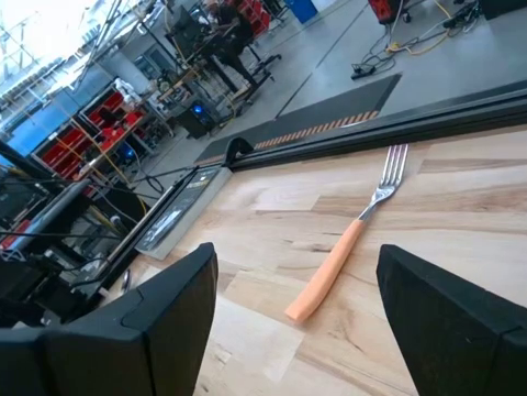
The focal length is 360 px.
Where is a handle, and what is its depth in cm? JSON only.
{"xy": [300, 309], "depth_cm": 29.6}
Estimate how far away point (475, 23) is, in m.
2.554
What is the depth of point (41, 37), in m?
4.301
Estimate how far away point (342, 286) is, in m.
0.302
